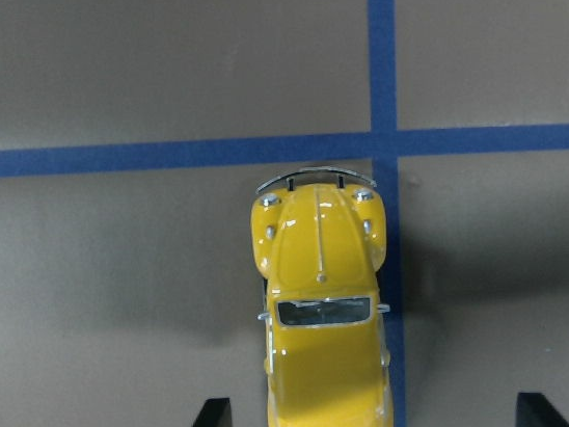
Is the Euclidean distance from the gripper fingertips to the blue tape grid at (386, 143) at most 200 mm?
yes
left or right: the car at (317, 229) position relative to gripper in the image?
left
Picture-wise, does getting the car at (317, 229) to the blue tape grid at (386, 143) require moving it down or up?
up
